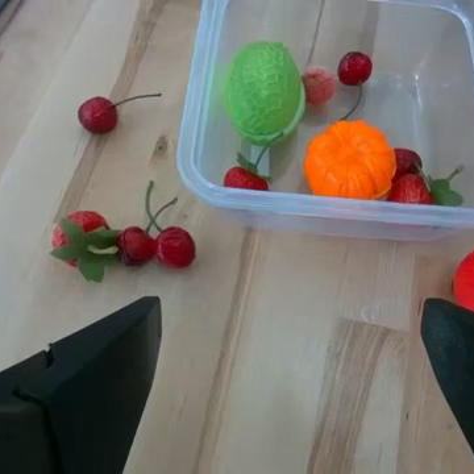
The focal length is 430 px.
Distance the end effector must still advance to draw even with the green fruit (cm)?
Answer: 15.8cm
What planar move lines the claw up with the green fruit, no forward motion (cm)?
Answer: Left: 0.7cm, up: 5.3cm
